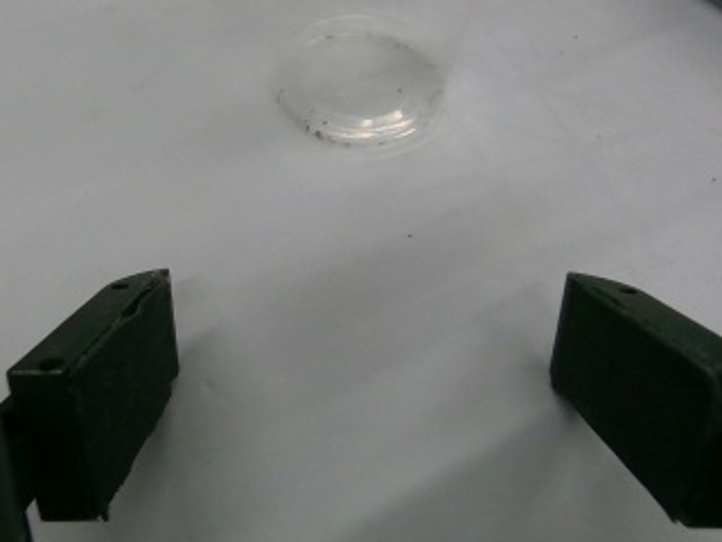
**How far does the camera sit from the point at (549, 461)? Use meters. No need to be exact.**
0.10

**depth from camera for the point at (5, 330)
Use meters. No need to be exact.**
0.10

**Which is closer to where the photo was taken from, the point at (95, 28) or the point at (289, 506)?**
point at (289, 506)

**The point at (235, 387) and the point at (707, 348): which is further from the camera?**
point at (235, 387)

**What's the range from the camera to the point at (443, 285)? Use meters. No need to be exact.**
0.11

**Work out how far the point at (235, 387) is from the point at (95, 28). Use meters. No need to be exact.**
0.13

